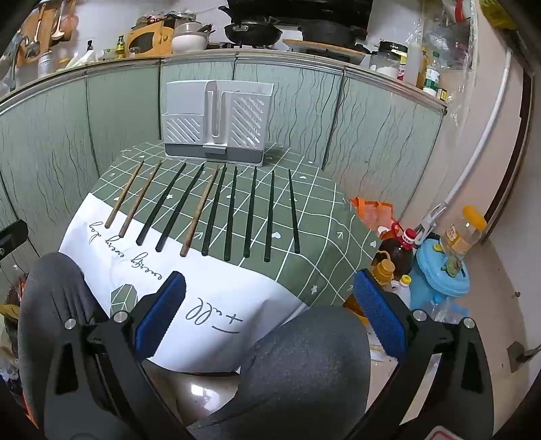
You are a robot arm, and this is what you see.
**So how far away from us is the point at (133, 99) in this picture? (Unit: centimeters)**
About 71.4 centimeters.

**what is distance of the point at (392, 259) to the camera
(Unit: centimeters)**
About 56.7 centimeters.

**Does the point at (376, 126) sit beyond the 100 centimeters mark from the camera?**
no

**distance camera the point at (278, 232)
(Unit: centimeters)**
It's 29.6 centimeters away.

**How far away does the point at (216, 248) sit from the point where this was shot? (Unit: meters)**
Its depth is about 0.258 meters.

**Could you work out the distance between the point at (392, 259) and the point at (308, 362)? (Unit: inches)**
Best guess: 21.1 inches.

